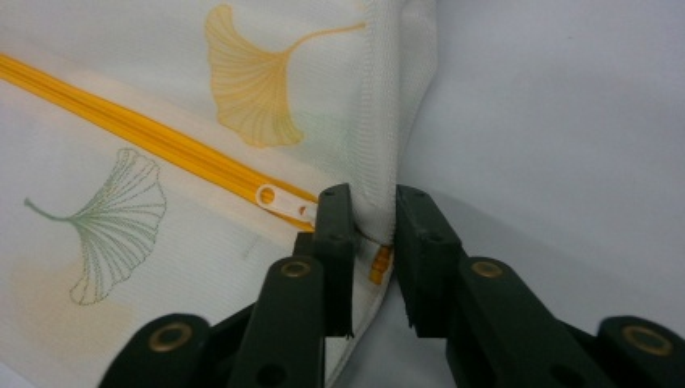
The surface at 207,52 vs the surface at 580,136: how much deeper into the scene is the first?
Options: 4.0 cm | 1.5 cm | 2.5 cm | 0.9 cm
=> 4.0 cm
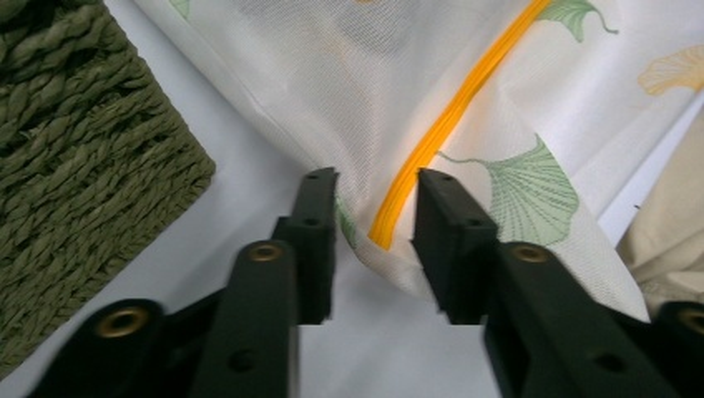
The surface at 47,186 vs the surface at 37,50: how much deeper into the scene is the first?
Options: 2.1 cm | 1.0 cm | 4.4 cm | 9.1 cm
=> 2.1 cm
